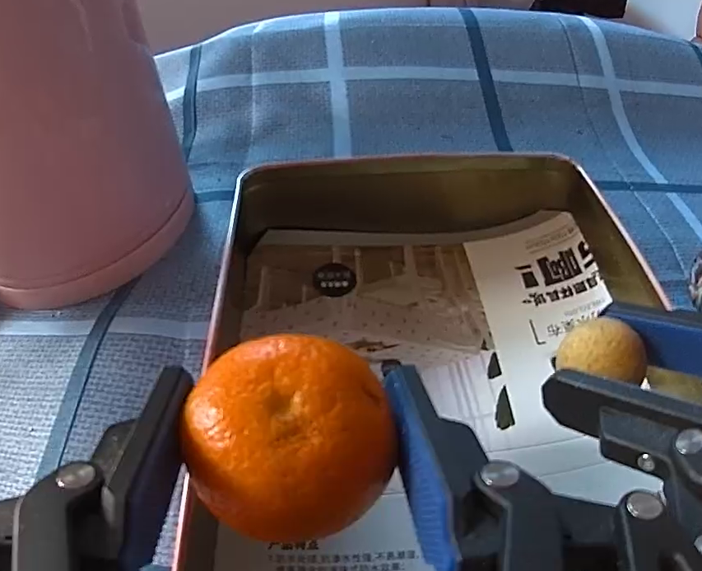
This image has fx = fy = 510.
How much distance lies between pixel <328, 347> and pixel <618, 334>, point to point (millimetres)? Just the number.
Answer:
82
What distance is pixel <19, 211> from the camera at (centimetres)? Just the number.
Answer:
18.5
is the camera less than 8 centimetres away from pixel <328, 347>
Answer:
No.
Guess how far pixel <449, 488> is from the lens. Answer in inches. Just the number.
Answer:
3.1
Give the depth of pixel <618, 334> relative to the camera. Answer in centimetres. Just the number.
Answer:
12.6
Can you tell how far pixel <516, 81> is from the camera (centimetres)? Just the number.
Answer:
32.4
